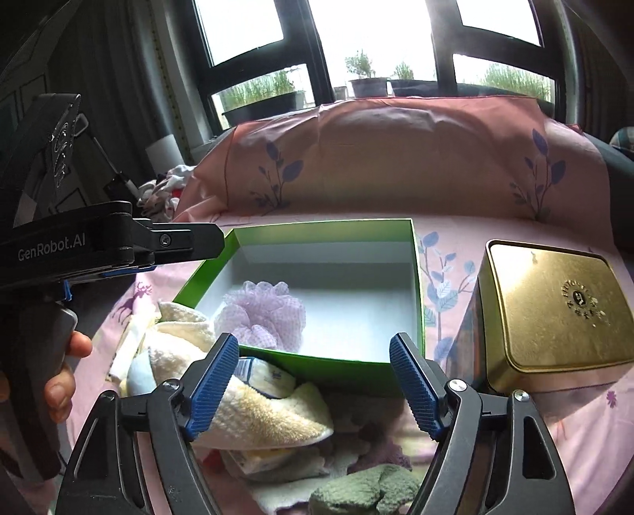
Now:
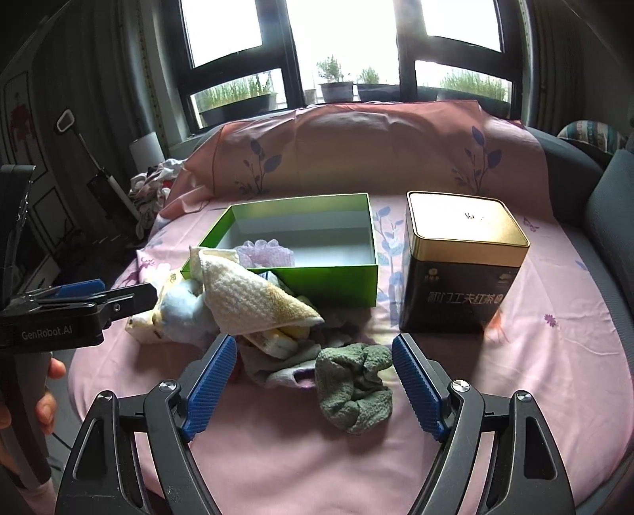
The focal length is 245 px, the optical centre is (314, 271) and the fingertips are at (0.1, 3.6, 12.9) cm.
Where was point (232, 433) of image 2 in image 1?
out of view
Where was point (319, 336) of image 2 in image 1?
[326, 444]
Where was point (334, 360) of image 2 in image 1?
[334, 506]
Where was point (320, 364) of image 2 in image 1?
[315, 503]
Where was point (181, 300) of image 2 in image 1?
[146, 376]
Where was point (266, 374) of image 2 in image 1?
[250, 483]
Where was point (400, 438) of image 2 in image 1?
out of view
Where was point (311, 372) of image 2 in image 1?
[303, 505]
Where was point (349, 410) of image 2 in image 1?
out of view
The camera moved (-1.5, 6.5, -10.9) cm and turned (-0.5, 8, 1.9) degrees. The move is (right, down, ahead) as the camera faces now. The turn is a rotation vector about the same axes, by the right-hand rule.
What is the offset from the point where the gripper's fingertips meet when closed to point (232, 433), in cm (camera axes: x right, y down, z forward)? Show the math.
Same point in image 1: out of view, so can't triangulate
Depth: about 21.1 cm
Right of the camera: about -8.9 cm
Down from the camera: about 17.5 cm
From the fingertips = (right, down, depth) - fingertips = (-8.9, 17.5, 21.1) - (0.1, 3.6, 12.9) = (-9.0, 13.9, 8.2) cm
Between the fingers? no
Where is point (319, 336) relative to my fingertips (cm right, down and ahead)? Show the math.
Same point in image 1: (326, 444)
Lens distortion: too large to triangulate
Depth: about 27.5 cm
Right of the camera: about 0.6 cm
Down from the camera: about 7.5 cm
From the fingertips = (right, down, depth) - fingertips = (0.6, 7.5, 27.5) - (0.1, 3.6, 12.9) = (0.5, 3.9, 14.6) cm
Between the fingers? no
